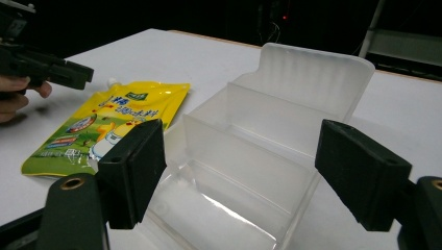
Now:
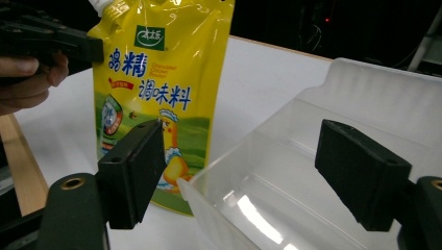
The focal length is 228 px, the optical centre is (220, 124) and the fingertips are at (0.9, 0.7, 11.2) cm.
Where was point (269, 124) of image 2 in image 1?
[204, 109]
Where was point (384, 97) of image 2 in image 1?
[308, 77]
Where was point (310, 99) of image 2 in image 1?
[246, 84]
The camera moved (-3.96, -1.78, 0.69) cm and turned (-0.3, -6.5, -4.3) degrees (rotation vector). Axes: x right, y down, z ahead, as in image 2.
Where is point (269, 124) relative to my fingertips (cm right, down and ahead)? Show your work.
In image 1: (204, 109)
Lens distortion: small
Corrected for the turn = (204, 109) rotated by (0.3, 6.5, 4.3) degrees = (231, 108)
Shift in x = 231 - 269 = -38 px
Pixels from centre = 231 - 220 = 11 px
Depth = (focal length * move right - pixels from centre * move ahead) / shift = (228 * (-3.96) - 11 * 0.69) / (-38) = (-902.88 - 7.59) / (-38) = -910.47 / (-38) = 24.0 cm
Right of the camera = (x - centre x) * depth / focal length = (269 - 220) * 24.0 / 228 = 5.2 cm
Down from the camera = (y - centre y) * depth / focal length = (124 - 124) * 24.0 / 228 = 0.0 cm
From the fingertips = (right, down, depth) - fingertips = (5.2, 0.0, 24.0) - (0.9, 0.7, 11.2) = (4.3, -0.7, 12.8) cm
Between the fingers? no
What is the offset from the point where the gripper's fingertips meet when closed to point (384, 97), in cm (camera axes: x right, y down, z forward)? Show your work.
In image 1: (308, 77)
Lens distortion: small
Corrected for the turn = (308, 77) rotated by (0.3, 6.5, 4.3) degrees = (343, 81)
Shift in x = 343 - 384 = -41 px
Pixels from centre = 343 - 220 = 123 px
Depth = (focal length * move right - pixels from centre * move ahead) / shift = (228 * (-3.96) - 123 * 0.69) / (-41) = (-902.88 - 84.87) / (-41) = -987.75 / (-41) = 24.1 cm
Right of the camera ≈ 17.5 cm
Down from the camera ≈ -2.9 cm
From the fingertips = (right, down, depth) - fingertips = (17.5, -2.9, 24.1) - (0.9, 0.7, 11.2) = (16.6, -3.6, 12.9) cm
Between the fingers? no
